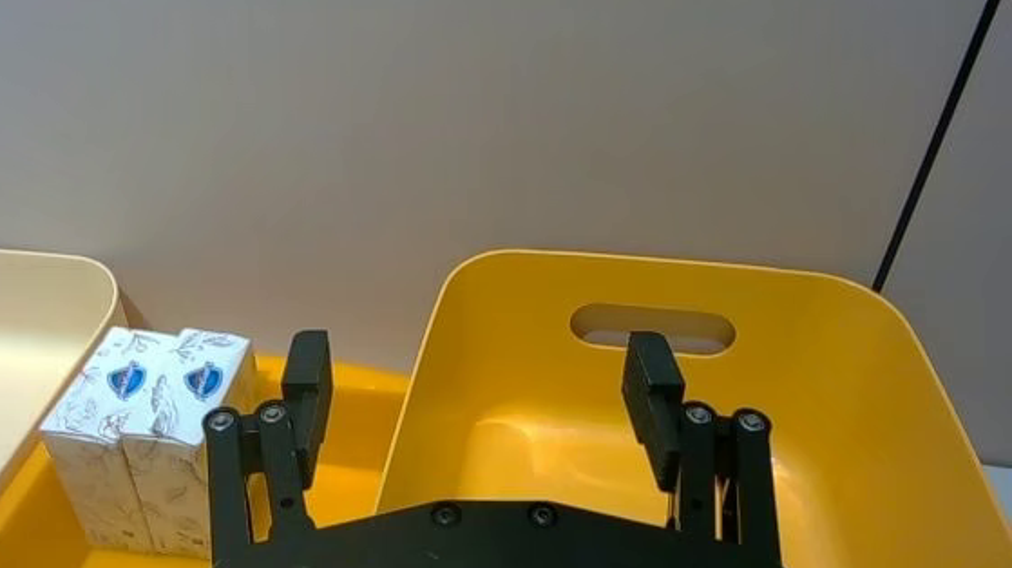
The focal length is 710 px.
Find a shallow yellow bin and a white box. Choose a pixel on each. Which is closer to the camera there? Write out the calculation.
Shallow yellow bin: pixel (897, 547), depth ≈ 28.3 cm
White box: pixel (209, 369), depth ≈ 31.6 cm
Comparison: 28.3 < 31.6
Closer to the camera: shallow yellow bin
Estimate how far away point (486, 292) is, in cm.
35.6
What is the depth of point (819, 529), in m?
0.343
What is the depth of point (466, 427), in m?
0.393
